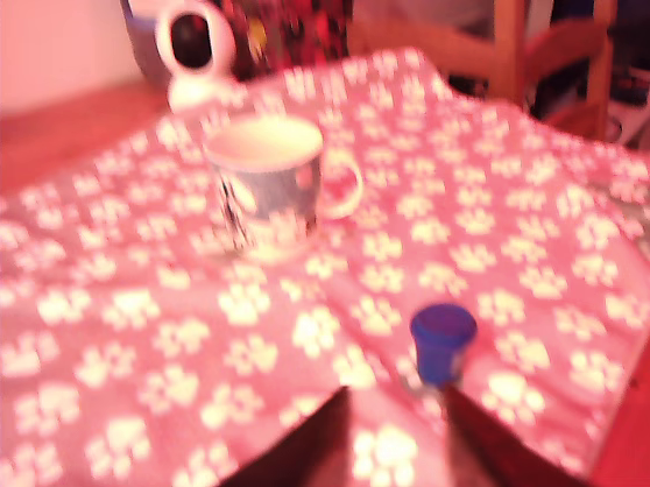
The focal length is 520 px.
open gripper how much for the dark blue coffee capsule? Answer in a sentence.
Answer:
The real width of the dark blue coffee capsule is roughly 31mm.
Could you check which is nearer to the camera, the dark blue coffee capsule or the coffee cup? Answer in a sentence.
Answer:
Depth-wise, of the dark blue coffee capsule and the coffee cup, the nearer is the dark blue coffee capsule.
Give an estimate of the overall length of the dark blue coffee capsule. Answer in a sentence.
Answer:
The longest measurement of the dark blue coffee capsule is around 43mm.
